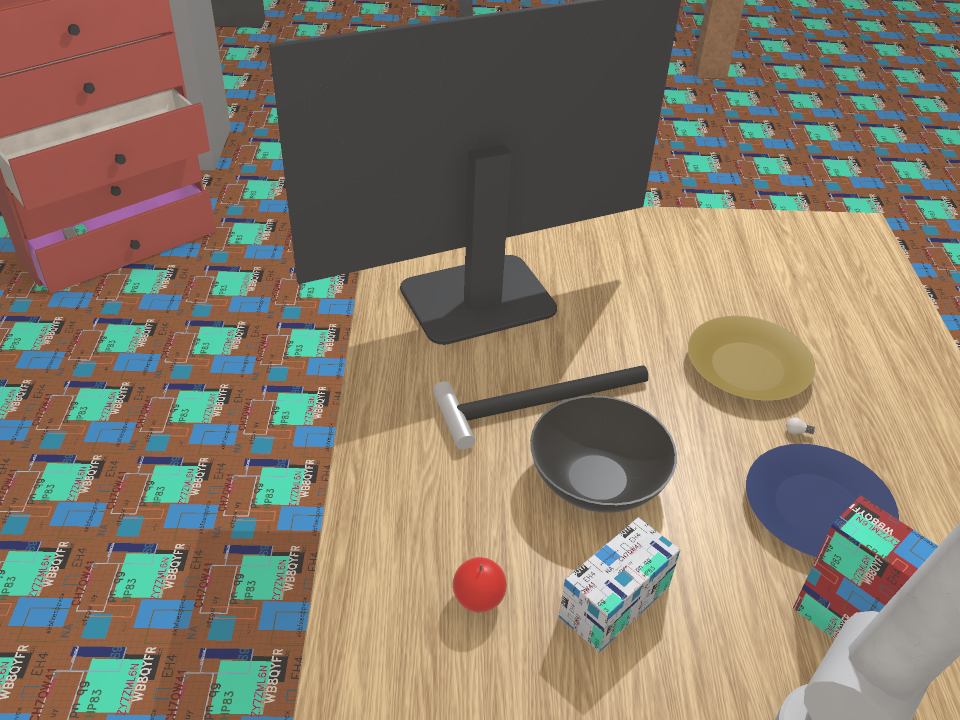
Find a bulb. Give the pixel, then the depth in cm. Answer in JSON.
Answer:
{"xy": [798, 427], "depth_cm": 131.4}

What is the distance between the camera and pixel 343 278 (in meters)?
2.727

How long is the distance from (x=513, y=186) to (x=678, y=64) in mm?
2737

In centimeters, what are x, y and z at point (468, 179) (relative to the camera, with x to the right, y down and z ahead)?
(-1.6, -25.9, 135.3)

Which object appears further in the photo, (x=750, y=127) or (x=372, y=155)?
(x=750, y=127)

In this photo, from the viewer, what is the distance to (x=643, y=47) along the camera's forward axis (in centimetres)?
133.4

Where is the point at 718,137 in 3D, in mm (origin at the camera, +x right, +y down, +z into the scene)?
(864, -806, 3419)

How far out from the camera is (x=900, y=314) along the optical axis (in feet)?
5.051

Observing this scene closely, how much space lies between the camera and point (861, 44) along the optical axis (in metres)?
4.065

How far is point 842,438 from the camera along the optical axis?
1328 millimetres

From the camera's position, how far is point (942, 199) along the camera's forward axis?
3166 millimetres

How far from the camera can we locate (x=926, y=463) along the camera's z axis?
129.9 cm

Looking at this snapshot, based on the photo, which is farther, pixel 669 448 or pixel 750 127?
pixel 750 127

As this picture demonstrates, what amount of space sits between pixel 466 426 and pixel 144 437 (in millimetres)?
1243

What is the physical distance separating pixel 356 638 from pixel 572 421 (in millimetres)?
415

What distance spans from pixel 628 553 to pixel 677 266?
0.680 m

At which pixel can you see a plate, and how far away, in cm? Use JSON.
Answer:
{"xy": [751, 358], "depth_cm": 144.0}

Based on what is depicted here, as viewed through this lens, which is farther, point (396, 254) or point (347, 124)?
point (396, 254)

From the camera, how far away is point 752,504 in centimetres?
121.0
